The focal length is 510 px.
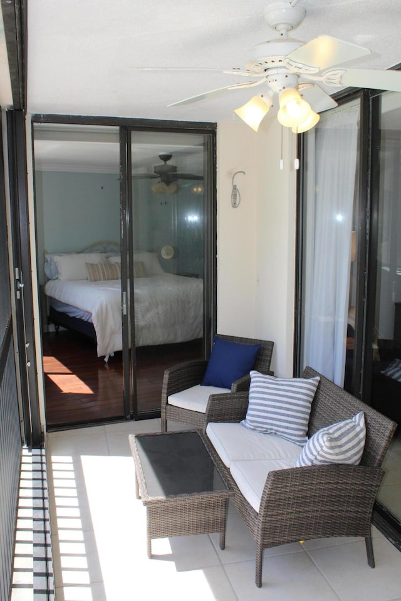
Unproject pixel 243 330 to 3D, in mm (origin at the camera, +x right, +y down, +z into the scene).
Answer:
(376, 266, 4484)

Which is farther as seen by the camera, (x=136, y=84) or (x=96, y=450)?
(x=96, y=450)

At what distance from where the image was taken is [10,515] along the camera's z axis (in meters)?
2.43

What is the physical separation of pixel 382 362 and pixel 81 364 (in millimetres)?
3861

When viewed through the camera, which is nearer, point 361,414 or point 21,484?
point 361,414

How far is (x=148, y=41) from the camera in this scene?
231 centimetres

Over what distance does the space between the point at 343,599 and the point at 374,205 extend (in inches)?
80.5

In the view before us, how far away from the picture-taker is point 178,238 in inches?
170

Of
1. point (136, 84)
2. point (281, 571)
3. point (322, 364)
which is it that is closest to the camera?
point (281, 571)

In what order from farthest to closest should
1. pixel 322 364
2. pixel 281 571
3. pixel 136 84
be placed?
pixel 322 364 > pixel 136 84 > pixel 281 571

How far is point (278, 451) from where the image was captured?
2885mm

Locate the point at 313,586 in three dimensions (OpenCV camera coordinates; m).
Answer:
(0.53, 1.34, 2.39)

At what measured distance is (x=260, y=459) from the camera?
110 inches

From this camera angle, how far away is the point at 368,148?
2.98 m

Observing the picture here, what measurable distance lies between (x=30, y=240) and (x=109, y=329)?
215cm

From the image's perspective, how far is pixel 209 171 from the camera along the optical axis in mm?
4289

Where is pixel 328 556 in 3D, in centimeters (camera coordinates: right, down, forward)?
(65, 131, 262)

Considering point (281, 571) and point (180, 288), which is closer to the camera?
point (281, 571)

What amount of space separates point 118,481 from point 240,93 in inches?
102

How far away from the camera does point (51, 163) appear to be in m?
6.72

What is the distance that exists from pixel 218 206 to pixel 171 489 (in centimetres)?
247

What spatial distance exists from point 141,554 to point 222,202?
2.74 meters

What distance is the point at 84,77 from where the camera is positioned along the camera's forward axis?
2857mm
